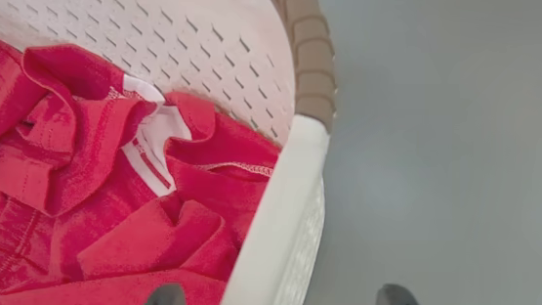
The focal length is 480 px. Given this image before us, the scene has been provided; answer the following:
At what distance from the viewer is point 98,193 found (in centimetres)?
25.2

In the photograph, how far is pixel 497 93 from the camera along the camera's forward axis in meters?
0.210

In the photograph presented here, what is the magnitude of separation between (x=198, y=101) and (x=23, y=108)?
93 mm

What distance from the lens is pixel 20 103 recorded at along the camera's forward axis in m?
0.260

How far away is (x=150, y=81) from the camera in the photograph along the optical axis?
259 millimetres

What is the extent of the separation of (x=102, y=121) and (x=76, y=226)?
0.177ft

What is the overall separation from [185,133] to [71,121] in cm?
5.8

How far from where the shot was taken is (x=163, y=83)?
25.7cm

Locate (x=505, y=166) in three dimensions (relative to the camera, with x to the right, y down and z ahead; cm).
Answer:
(9.6, 0.6, 20.0)

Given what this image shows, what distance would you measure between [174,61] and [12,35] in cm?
9.4

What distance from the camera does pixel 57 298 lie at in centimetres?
20.7

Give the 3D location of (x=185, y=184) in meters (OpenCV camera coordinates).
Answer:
(-0.042, 0.016, 0.236)

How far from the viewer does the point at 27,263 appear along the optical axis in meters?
0.240

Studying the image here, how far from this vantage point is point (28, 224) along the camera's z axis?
246 mm

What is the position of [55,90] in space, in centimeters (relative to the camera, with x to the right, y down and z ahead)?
(-10.8, -3.0, 25.4)

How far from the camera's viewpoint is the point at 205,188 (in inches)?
9.35
